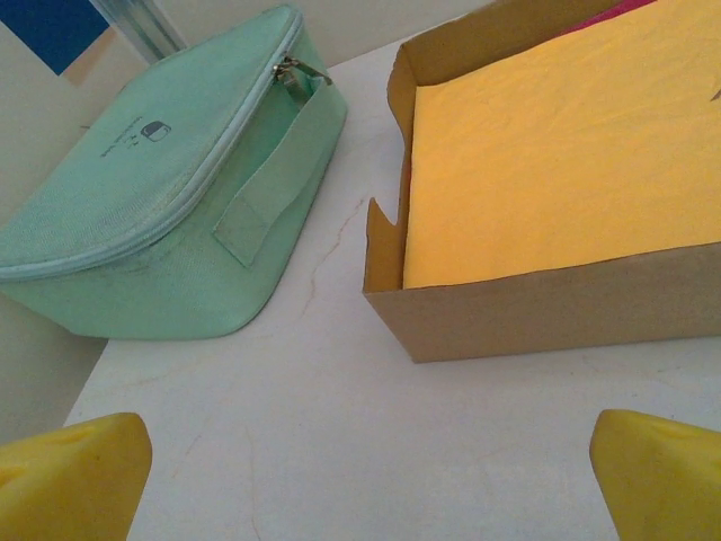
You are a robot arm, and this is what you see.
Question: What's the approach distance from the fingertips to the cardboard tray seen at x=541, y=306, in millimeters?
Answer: About 68 mm

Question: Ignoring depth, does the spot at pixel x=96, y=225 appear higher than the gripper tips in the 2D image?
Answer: Yes

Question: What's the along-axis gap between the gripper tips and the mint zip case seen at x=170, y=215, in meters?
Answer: About 0.144 m

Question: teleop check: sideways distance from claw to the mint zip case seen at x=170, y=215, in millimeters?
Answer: 99 mm left

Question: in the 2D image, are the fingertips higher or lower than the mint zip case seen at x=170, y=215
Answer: Lower

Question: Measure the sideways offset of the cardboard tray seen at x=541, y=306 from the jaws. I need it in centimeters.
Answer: 6.2 cm right

